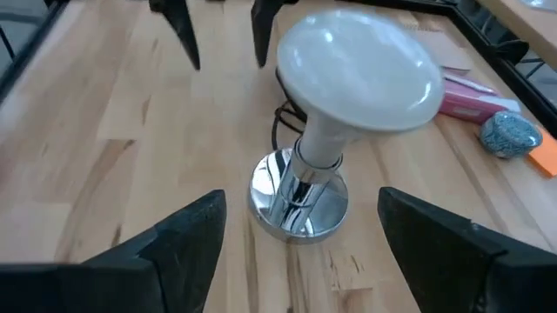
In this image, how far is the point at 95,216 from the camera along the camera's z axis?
24.1 centimetres

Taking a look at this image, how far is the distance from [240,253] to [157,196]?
95 mm

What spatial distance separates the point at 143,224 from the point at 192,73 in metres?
0.211

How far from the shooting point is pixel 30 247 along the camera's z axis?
0.218m

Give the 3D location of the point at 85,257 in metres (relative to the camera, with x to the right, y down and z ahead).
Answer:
(-0.152, 0.080, 0.221)

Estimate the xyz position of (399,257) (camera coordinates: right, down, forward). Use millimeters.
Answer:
(40, 34, 94)

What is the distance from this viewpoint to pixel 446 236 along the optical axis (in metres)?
0.070

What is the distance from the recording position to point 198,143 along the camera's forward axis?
30.6 cm

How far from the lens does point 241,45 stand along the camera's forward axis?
0.427 metres

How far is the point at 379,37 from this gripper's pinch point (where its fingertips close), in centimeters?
11.3

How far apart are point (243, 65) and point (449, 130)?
0.304 meters

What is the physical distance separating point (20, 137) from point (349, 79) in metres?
0.317

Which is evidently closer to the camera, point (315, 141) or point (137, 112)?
point (315, 141)

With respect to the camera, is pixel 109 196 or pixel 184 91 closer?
pixel 109 196

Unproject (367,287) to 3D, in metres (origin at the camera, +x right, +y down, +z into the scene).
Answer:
(0.079, 0.114, 0.246)

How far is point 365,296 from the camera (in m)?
0.240

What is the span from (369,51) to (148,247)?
14.4cm

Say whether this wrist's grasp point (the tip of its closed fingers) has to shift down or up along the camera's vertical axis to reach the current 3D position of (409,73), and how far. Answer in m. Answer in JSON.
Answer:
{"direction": "up", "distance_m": 0.064}

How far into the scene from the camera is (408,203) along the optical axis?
0.088 metres

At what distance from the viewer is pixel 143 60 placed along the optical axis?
1.215 feet

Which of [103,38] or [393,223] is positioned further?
[103,38]

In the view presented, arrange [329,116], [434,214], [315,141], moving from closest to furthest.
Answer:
[434,214] < [329,116] < [315,141]

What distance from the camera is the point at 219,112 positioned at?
33.8 centimetres

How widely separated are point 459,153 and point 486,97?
0.102 metres

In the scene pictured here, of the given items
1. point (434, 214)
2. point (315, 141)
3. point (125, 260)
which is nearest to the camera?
point (125, 260)

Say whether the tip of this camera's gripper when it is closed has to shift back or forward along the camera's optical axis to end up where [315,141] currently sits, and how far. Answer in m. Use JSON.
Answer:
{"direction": "forward", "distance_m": 0.089}

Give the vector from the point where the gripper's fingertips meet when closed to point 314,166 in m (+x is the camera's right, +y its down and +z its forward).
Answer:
(0.018, -0.011, 0.109)
